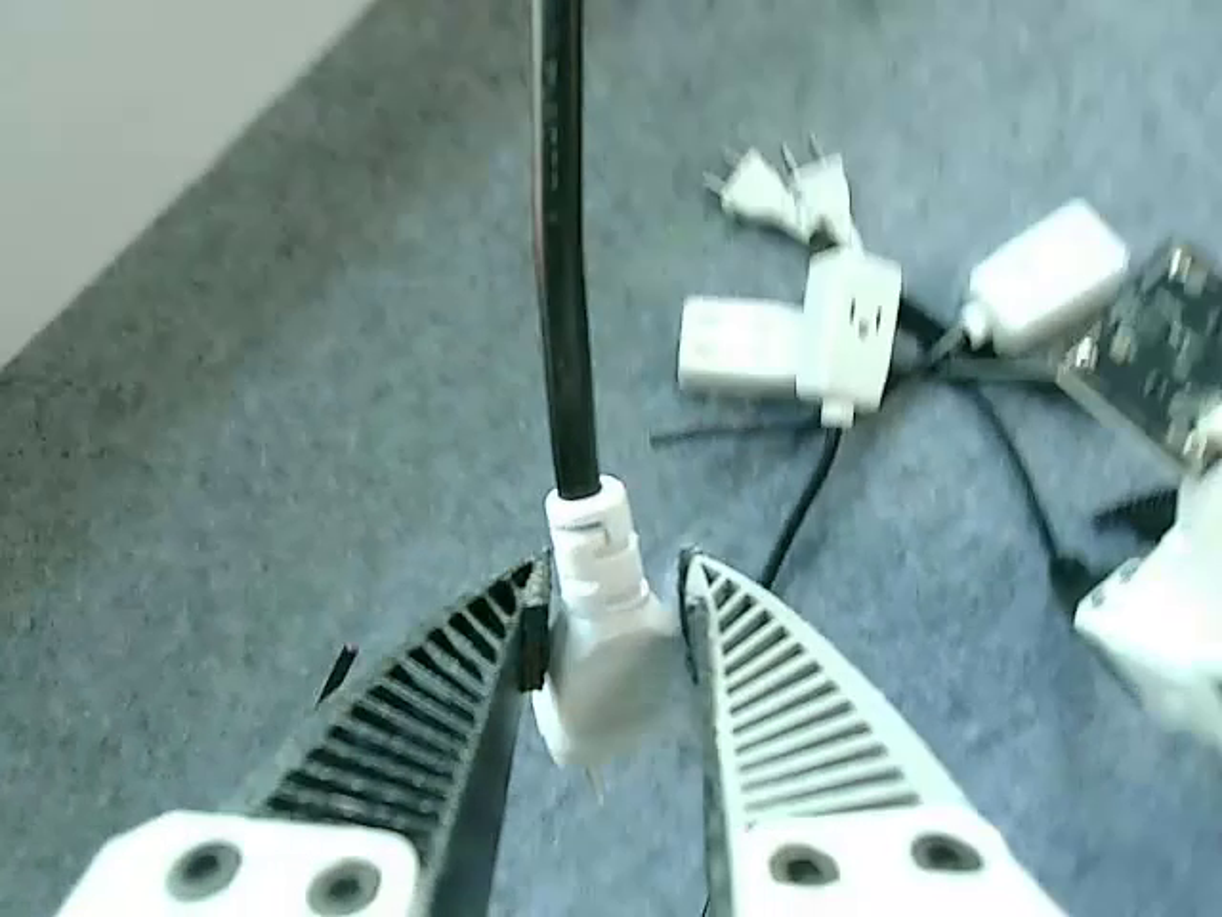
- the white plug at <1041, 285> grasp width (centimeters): 4.1
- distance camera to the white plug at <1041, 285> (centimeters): 31.2
